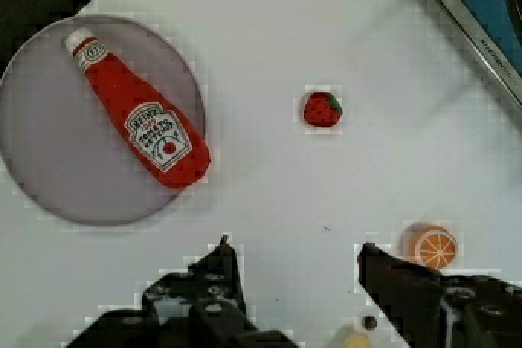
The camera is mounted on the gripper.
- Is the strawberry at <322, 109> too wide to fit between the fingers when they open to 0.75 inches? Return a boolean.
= true
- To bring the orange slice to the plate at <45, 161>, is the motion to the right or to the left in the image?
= left
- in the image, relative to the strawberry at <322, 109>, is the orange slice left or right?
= right
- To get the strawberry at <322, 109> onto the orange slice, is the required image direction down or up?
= down
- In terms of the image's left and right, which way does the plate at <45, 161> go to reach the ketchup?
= right
